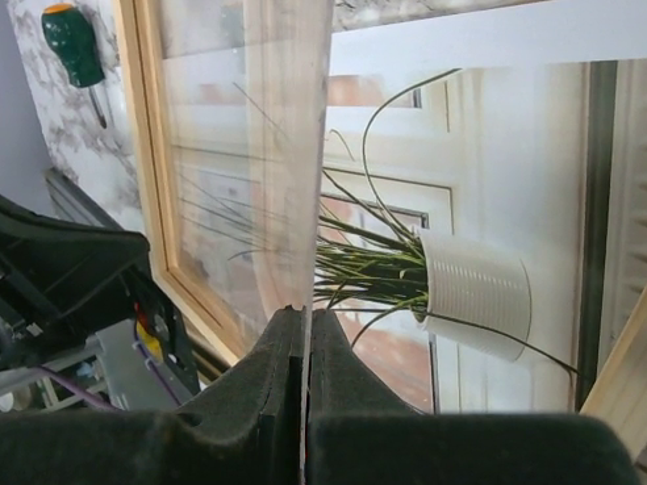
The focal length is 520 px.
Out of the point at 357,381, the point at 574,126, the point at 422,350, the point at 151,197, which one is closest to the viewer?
the point at 357,381

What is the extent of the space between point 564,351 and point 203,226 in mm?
258

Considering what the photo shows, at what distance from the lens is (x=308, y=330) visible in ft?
0.394

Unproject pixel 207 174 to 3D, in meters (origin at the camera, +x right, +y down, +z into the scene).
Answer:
(-0.074, -0.043, 0.329)

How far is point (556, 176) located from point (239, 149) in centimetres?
18.1

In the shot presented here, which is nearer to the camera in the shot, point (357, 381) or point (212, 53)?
point (357, 381)

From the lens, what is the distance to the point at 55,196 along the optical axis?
73.8cm

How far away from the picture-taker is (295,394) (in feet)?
0.288

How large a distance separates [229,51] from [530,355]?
205 millimetres

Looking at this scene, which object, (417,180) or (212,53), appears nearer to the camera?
(417,180)

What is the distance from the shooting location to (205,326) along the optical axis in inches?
15.05

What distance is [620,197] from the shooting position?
0.460ft

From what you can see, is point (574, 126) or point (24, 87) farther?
point (24, 87)

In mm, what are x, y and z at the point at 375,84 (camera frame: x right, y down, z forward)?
(20, -60, 197)

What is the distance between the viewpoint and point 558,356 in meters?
0.172

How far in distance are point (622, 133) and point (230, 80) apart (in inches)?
7.80

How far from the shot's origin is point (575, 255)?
0.155 m

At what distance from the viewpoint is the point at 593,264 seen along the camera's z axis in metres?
0.152

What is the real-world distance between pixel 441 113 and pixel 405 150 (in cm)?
2.2

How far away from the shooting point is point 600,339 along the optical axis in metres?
0.158

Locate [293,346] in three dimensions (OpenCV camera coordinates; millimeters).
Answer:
(-6, 22, 110)

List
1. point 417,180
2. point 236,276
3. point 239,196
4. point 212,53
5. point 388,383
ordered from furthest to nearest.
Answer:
point 236,276 → point 239,196 → point 212,53 → point 388,383 → point 417,180

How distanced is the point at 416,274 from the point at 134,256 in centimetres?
26.0
